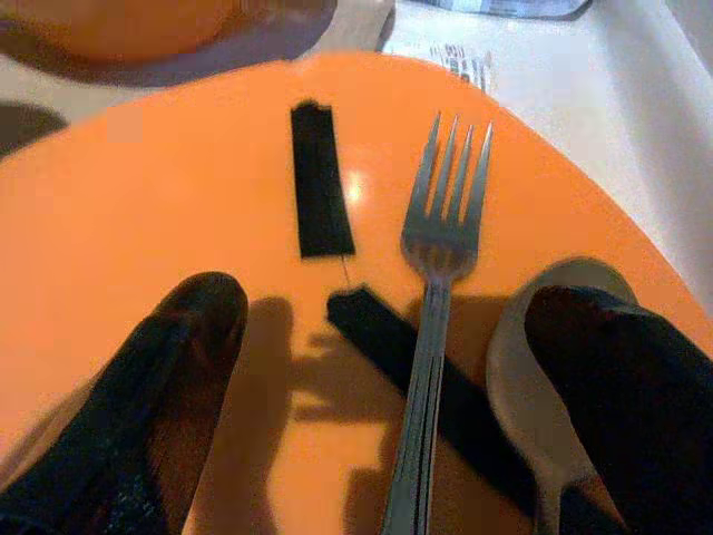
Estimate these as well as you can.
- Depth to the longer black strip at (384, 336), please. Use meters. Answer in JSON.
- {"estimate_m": 0.117}
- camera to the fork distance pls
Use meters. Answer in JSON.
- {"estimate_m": 0.113}
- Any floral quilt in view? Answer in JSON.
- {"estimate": false}
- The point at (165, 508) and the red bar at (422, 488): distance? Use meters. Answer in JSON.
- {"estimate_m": null}
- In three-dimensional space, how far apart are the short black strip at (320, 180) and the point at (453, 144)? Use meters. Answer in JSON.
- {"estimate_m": 0.047}
